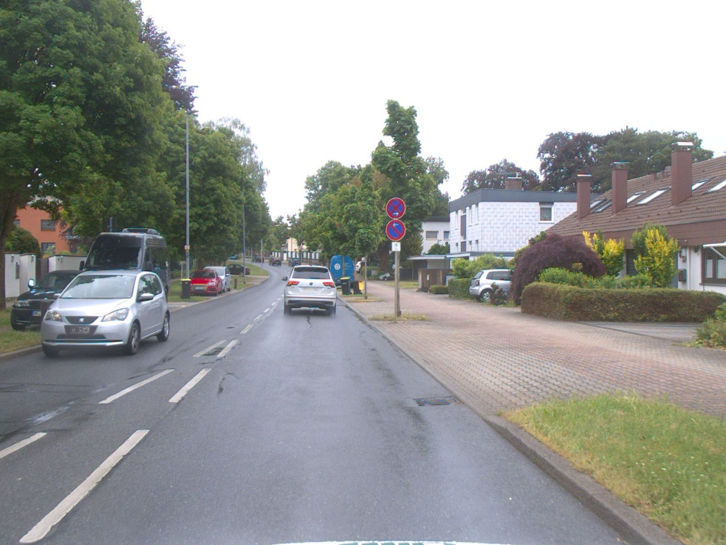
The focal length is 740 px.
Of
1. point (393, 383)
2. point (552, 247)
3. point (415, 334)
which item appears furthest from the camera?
point (552, 247)

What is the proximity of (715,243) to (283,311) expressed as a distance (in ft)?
45.6

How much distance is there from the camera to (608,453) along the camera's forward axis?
218 inches

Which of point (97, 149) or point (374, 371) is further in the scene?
point (97, 149)

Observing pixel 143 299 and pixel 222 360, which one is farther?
pixel 143 299

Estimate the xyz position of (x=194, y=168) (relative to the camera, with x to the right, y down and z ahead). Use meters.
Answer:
(-9.70, -5.67, 42.45)

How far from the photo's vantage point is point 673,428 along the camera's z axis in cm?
623

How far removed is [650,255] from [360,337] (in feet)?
45.7

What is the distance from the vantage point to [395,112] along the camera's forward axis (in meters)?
23.6

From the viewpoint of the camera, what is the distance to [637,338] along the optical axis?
1491 centimetres

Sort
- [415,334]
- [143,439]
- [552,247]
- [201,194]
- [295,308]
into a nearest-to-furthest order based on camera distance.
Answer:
[143,439]
[415,334]
[295,308]
[552,247]
[201,194]

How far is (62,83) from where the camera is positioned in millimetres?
20335

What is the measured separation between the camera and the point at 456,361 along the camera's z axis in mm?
11880

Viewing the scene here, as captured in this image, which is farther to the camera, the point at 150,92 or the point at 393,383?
the point at 150,92

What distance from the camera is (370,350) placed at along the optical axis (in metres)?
14.0

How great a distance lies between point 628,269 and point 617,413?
84.7 ft

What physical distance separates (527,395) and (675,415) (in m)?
2.03

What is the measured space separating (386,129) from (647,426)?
60.6 ft

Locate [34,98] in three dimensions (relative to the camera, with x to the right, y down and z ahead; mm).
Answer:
(-10106, -5108, 22693)

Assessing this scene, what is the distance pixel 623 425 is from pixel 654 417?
46 cm

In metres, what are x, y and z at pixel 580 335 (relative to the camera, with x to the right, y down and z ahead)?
(4.59, 1.26, 15.65)

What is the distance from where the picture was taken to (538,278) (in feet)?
81.2

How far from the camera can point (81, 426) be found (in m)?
7.40
